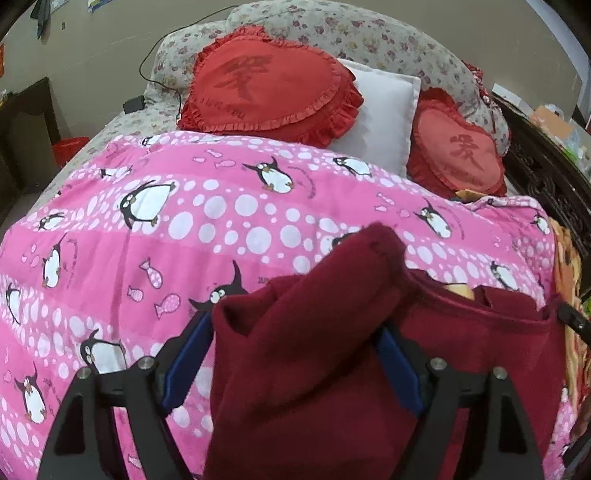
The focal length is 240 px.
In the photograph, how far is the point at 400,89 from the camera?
503 millimetres

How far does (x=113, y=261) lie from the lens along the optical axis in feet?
0.46

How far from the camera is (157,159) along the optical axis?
0.22 m

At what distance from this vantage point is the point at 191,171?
0.20m

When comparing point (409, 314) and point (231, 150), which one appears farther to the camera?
point (231, 150)

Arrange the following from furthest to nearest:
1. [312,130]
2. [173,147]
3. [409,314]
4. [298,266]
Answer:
[312,130]
[173,147]
[298,266]
[409,314]

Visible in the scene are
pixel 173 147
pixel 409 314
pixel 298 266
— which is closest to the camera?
pixel 409 314

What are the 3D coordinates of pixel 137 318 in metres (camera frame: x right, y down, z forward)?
(-0.107, 0.052, 0.129)

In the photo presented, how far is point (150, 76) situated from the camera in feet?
1.70

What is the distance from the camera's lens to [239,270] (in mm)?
160

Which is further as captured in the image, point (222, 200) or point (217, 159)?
point (217, 159)

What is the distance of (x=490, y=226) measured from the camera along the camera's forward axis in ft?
0.87

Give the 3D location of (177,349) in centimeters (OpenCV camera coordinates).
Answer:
(-4.7, 4.3, 7.9)

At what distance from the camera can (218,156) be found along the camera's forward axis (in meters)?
0.22

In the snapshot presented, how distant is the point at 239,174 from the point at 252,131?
273 mm

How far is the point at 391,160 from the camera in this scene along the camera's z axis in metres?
0.54

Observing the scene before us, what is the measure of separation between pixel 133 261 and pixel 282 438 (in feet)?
0.50

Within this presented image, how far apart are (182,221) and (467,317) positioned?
0.706ft

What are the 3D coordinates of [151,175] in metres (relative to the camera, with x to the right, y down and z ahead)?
(-0.136, -0.063, 0.191)

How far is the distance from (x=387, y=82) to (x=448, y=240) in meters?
0.50

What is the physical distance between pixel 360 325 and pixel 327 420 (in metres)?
0.05

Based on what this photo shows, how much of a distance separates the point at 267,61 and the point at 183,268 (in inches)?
18.96

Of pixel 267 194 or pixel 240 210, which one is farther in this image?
pixel 267 194
